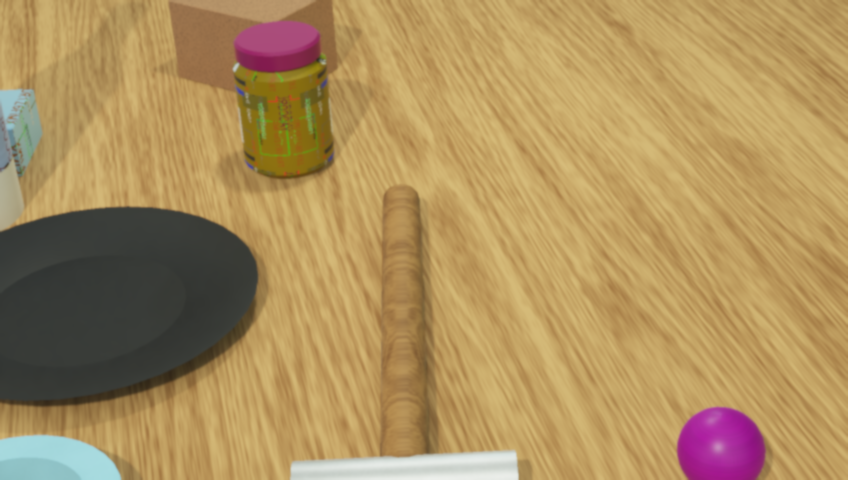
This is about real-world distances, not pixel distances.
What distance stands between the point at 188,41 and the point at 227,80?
0.151ft

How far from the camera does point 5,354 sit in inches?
32.10

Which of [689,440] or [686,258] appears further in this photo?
[686,258]

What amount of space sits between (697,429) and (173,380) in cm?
30.0

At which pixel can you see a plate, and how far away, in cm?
[114, 298], 86.2 cm

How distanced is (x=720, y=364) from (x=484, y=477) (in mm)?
180

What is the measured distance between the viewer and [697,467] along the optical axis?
0.669m

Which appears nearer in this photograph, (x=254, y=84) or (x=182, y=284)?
(x=182, y=284)

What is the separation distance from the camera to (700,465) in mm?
668

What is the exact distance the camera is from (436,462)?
679 mm

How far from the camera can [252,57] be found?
948 mm

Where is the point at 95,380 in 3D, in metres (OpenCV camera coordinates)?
(-0.183, 0.078, 0.774)

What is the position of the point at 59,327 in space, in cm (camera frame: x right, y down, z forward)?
(-21.9, 5.3, 83.7)

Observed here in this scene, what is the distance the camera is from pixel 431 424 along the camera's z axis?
747 millimetres

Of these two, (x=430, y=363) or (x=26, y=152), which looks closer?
(x=430, y=363)

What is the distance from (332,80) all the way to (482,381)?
1.415 feet

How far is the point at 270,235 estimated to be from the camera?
36.52 inches

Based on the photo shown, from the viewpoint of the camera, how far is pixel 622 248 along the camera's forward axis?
0.892m
